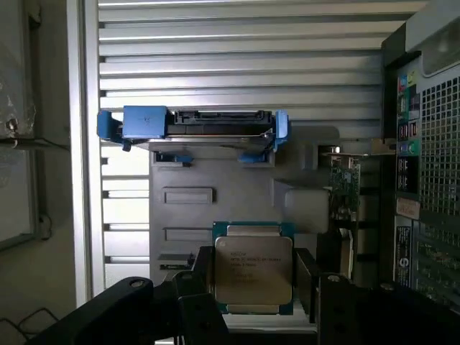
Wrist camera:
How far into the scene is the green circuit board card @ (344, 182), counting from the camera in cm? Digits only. 26.5
